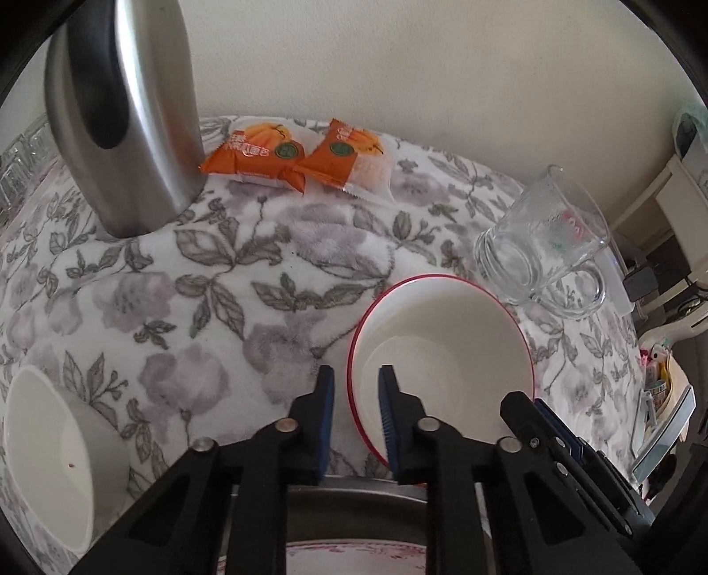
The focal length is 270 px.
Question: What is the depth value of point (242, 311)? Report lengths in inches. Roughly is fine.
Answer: Looks like 7 in.

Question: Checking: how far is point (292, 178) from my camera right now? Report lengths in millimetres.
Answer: The camera is 207 mm from point (292, 178).

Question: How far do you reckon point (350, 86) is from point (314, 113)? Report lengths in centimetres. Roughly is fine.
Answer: approx 6 cm

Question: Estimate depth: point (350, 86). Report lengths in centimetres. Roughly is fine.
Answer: Roughly 26 cm.

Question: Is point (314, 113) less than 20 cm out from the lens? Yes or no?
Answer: No

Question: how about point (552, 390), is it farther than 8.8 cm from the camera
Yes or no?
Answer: Yes

